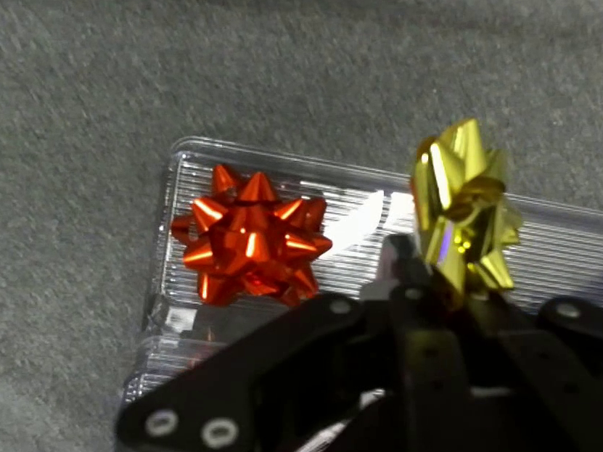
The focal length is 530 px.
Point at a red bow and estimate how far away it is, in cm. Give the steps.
Pixel: (251, 242)
Endpoints: (171, 227), (322, 254)
Span in the image = √((322 − 171)² + (254 − 227)²) = 153 px
True span ≈ 6.7 cm
Depth = focal length × true span / span in the image = 530 × 6.7 / 153 = 23.2 cm
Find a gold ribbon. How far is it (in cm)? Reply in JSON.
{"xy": [464, 197], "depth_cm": 13.4}
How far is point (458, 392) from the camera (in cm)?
8.7
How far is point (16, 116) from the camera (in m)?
0.231
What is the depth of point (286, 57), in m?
0.238
